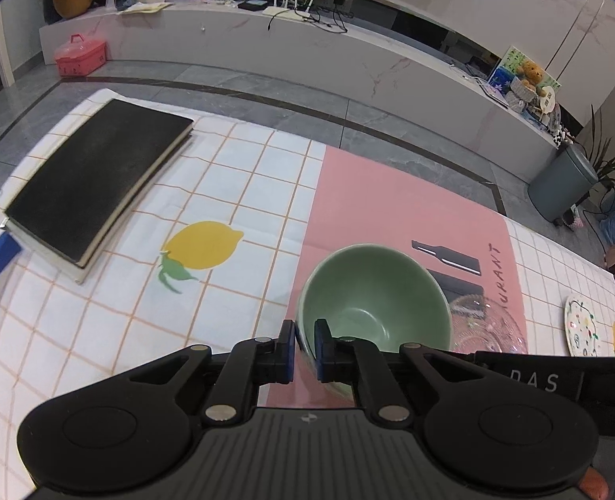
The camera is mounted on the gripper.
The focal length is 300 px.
- What's the z-distance of point (146, 216) from the camera? Answer in cm. Format: JSON
- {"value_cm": 24.8}
- Okay, point (261, 328) versus point (189, 139): which one's closer to the camera? Format: JSON
- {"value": "point (261, 328)"}
- does the camera sit more than 10 cm from point (448, 329)
Format: JSON
- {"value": true}
- Camera distance of point (192, 86)? Answer in cm. Format: JSON
- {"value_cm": 104.3}
- whats closer to the camera point (443, 49) or point (162, 314)
Format: JSON
- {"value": "point (162, 314)"}
- Kindly provide the distance between point (192, 86) and point (261, 328). Answer in cm. Format: JSON
- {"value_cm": 120.4}
